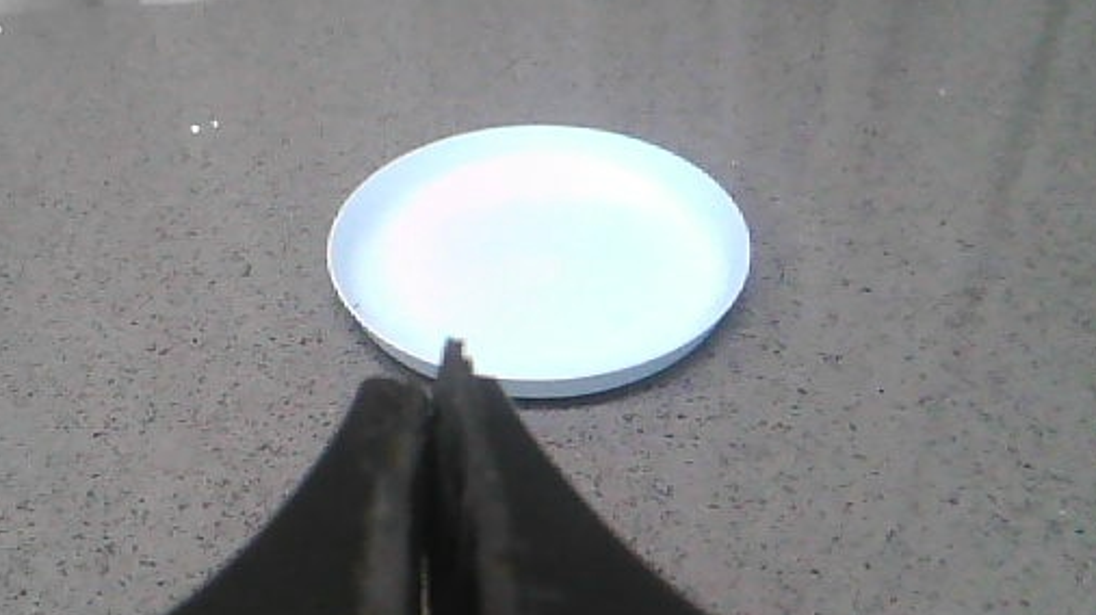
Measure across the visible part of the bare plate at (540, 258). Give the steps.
True size ≈ 18.0 cm
Edge pixels: (328, 263), (750, 263)
Apparent size = 750 - 328 = 422 px
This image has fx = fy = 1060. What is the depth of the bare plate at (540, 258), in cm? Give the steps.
Depth = focal length * true size / apparent size = 1060 * 18.0 / 422 = 45.2 cm
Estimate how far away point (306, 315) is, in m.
0.466
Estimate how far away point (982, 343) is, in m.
0.421
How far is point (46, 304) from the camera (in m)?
0.484
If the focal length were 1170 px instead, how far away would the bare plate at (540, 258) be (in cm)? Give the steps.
Depth = focal length * true size / apparent size = 1170 * 18.0 / 422 = 49.9 cm
